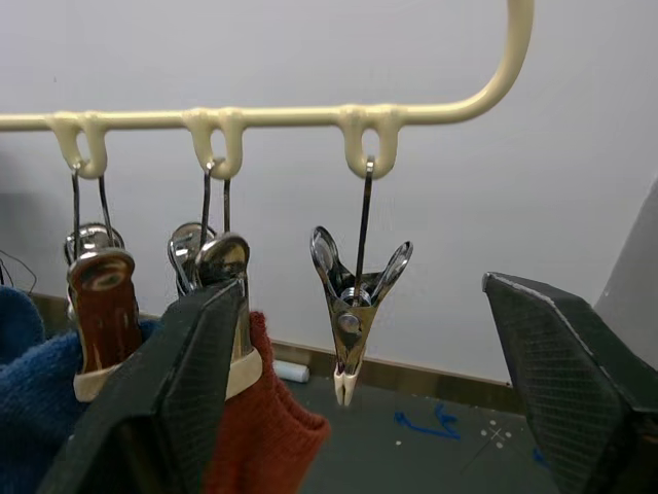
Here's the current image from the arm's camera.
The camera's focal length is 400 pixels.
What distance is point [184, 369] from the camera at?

6.8 centimeters

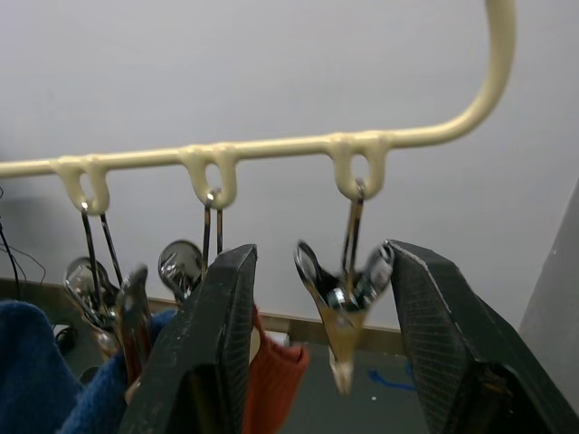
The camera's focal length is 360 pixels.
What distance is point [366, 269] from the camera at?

10.6 centimeters

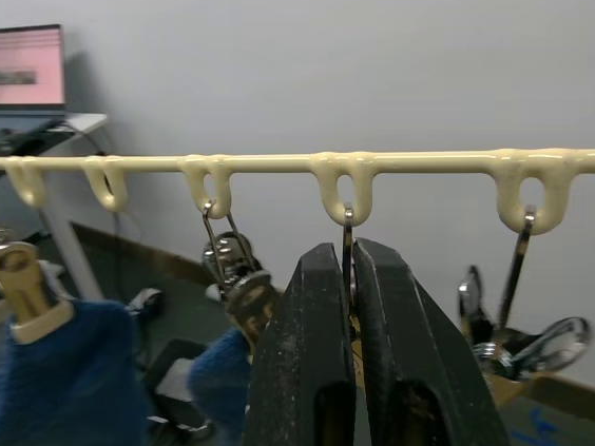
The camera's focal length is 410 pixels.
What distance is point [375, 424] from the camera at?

6.4 centimeters

